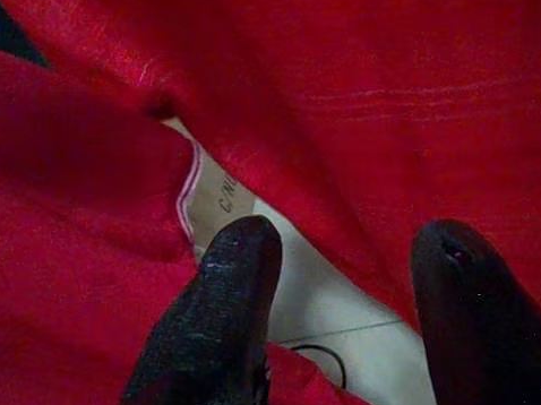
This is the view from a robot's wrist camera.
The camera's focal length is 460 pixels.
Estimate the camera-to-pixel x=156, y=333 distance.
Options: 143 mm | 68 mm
68 mm
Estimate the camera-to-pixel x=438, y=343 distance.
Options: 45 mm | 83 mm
83 mm
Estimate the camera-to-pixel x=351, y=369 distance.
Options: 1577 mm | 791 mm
791 mm
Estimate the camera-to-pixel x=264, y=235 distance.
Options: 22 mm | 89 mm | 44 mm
89 mm
